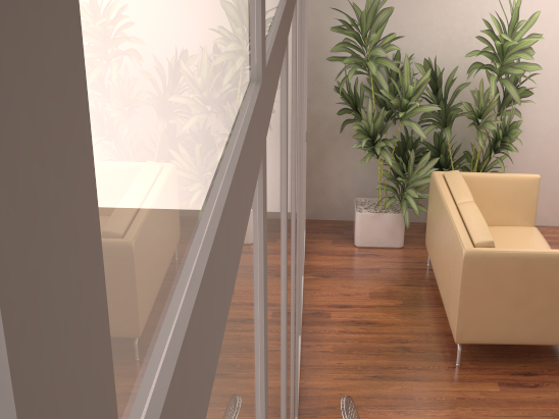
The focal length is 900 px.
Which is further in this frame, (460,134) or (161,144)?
(460,134)

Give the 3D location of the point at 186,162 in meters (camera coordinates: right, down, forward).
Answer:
(-0.06, -0.03, 0.56)

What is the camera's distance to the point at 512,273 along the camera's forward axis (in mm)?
5465

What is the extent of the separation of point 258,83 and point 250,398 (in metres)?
0.41

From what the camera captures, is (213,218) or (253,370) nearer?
(213,218)

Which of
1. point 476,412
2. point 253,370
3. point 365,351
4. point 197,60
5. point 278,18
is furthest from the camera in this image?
point 365,351

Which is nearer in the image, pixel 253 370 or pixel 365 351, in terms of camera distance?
pixel 253 370

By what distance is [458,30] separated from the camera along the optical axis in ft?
25.7

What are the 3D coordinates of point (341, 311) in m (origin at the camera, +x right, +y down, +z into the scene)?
(0.44, 0.73, 6.49)

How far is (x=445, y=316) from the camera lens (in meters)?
6.41

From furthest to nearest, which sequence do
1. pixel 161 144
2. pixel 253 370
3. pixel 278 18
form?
pixel 278 18, pixel 253 370, pixel 161 144

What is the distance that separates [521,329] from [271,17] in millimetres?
4387

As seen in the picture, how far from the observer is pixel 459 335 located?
221 inches

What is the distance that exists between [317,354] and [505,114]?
290 centimetres

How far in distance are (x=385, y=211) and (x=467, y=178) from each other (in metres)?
0.96

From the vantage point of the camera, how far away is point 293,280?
3.51 m

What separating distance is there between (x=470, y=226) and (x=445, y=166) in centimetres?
210

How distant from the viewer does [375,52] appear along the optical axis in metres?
7.10

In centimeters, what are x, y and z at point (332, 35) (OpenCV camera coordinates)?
(46, -146, 791)

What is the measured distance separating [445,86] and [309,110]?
124 centimetres

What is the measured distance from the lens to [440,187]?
264 inches

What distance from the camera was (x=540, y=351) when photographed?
5.88 m

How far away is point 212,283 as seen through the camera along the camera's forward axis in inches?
25.4
